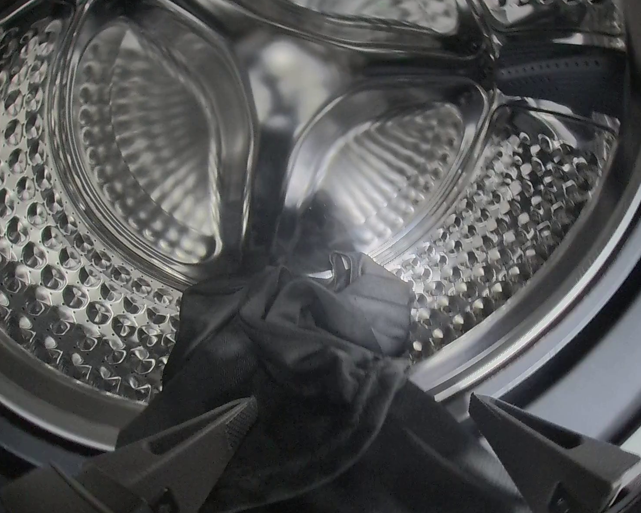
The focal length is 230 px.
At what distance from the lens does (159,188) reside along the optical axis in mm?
218

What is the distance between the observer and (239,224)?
24.8cm

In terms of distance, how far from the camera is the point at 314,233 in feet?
0.921

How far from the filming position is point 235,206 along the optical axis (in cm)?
23.6

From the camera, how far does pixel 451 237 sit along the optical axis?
266 mm

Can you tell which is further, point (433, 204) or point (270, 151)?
point (433, 204)

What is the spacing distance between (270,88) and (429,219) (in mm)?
256

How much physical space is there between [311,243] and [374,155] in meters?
0.129

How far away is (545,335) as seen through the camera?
7.9cm

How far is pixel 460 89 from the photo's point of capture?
20.9 centimetres

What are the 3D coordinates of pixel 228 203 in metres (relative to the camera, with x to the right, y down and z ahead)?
(-0.097, -0.056, 0.233)

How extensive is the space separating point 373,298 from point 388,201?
0.449ft

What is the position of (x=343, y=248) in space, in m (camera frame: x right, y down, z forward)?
(0.031, -0.011, 0.309)

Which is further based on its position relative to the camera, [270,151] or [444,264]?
[444,264]

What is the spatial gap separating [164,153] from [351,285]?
23.9 cm

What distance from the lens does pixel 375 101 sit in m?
0.198

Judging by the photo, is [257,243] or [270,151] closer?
[270,151]
